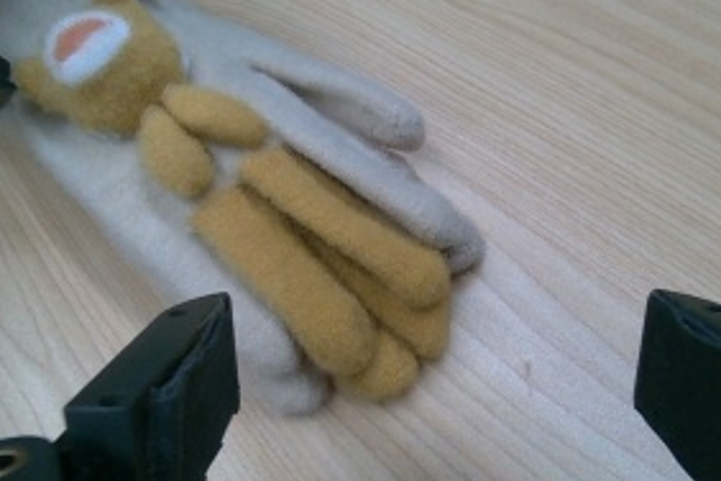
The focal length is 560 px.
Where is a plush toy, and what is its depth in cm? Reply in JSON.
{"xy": [341, 239], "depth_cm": 15.0}
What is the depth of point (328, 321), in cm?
14.5
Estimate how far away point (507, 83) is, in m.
0.218
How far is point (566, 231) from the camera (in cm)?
18.2
